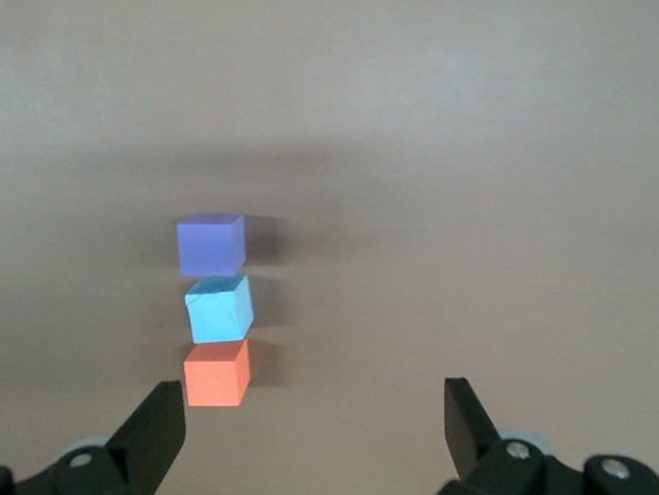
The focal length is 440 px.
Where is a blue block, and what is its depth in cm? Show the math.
Position in the image: (220, 300)
Edges: (188, 311), (252, 306)
Size in the image = √((252 − 188)² + (311 − 306)²) = 64 px
Actual size ≈ 7.9 cm
Distance from the camera = focal length × actual size ÷ size in the image = 440 × 7.9 ÷ 64 = 54.3 cm
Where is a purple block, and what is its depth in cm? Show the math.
Position in the image: (212, 251)
Edges: (179, 245), (244, 245)
Size in the image = 244 − 179 = 65 px
Actual size ≈ 7.3 cm
Distance from the camera = focal length × actual size ÷ size in the image = 440 × 7.3 ÷ 65 = 49.4 cm
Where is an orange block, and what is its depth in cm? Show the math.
Position in the image: (217, 367)
Edges: (186, 377), (250, 371)
Size in the image = √((250 − 186)² + (377 − 371)²) = 64 px
Actual size ≈ 8.0 cm
Distance from the camera = focal length × actual size ÷ size in the image = 440 × 8.0 ÷ 64 = 55.0 cm
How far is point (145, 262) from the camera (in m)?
0.565
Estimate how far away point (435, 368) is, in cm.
59.0
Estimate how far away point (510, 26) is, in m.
0.491
